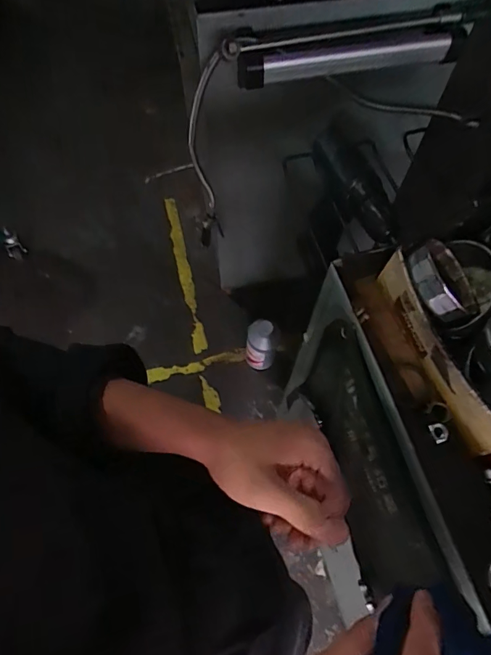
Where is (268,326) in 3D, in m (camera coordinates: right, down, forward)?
(0.064, -0.003, 1.240)

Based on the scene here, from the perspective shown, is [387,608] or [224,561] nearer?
[387,608]

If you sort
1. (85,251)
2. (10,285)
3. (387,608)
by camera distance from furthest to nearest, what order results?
(85,251) > (10,285) > (387,608)

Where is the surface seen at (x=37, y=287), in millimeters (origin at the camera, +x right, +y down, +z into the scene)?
(-702, -137, 1525)

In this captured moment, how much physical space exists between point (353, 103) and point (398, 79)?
0.257ft

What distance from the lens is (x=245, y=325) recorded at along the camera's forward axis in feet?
4.772

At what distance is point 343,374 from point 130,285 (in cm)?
125.7

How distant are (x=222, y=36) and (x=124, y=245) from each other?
1089 millimetres

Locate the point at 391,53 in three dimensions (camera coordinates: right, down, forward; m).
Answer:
(0.225, -0.423, 0.697)

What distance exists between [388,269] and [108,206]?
1.434 metres

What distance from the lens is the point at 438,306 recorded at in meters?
0.400

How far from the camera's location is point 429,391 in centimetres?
44.6

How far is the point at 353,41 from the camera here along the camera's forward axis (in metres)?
0.693

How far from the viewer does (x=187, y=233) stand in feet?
5.401

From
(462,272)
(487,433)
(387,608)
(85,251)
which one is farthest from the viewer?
(85,251)

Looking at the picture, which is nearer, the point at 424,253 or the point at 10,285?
the point at 424,253

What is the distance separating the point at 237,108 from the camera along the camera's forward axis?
2.524 ft

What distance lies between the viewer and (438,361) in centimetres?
40.3

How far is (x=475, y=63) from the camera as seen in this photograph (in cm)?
81.3

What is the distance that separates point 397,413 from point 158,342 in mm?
1165

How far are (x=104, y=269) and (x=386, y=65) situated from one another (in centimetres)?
119.1

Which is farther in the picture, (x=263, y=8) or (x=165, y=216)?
(x=165, y=216)

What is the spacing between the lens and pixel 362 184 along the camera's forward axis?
1.704 ft
